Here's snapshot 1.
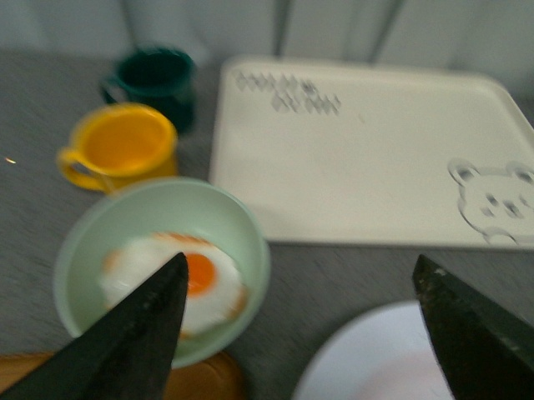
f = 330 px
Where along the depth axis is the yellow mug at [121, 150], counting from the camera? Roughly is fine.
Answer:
Roughly 30 centimeters.
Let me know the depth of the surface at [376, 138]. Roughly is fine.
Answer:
It's roughly 40 centimeters from the lens.
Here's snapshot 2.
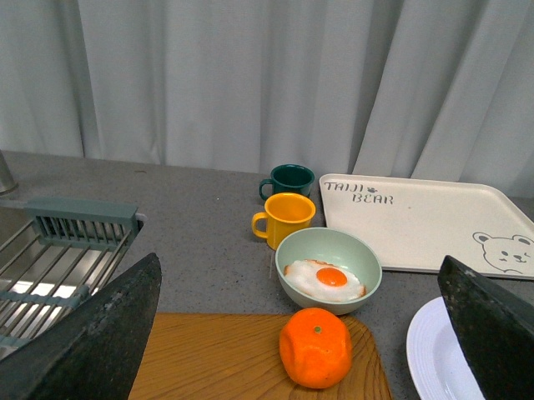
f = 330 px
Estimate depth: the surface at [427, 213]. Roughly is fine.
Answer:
Roughly 62 centimeters.
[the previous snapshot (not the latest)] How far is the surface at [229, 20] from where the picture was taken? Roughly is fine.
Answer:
I'd estimate 40 centimeters.
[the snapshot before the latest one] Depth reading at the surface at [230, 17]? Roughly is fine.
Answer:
The camera is 40 centimeters from the surface at [230, 17].
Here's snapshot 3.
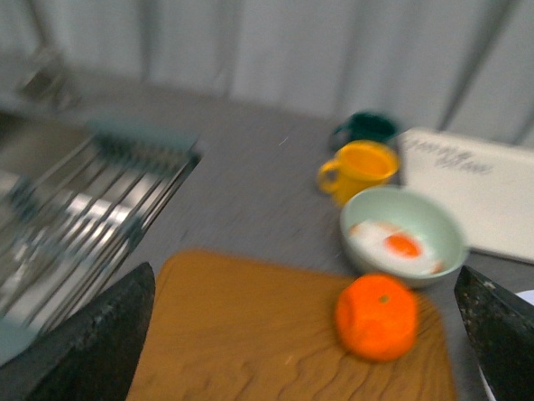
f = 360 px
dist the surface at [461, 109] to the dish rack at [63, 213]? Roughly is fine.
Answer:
Best guess: 65 centimeters.
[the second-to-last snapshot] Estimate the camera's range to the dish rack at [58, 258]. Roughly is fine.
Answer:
I'd estimate 57 centimeters.
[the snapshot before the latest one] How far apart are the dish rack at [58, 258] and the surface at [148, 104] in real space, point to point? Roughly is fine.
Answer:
roughly 34 centimeters
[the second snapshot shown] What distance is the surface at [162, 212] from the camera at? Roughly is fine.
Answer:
59 centimeters, roughly.
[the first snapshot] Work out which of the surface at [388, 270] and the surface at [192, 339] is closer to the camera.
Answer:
The surface at [192, 339], it seems.
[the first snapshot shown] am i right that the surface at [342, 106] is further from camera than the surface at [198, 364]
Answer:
Yes
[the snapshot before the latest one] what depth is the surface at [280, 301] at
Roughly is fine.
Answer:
It's 44 centimeters away.
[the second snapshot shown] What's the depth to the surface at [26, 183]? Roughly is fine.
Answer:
It's roughly 66 centimeters from the lens.
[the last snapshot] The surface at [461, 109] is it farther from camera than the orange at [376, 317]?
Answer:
Yes
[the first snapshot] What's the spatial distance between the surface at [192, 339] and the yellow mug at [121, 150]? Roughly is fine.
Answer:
I'd say 18 centimeters.
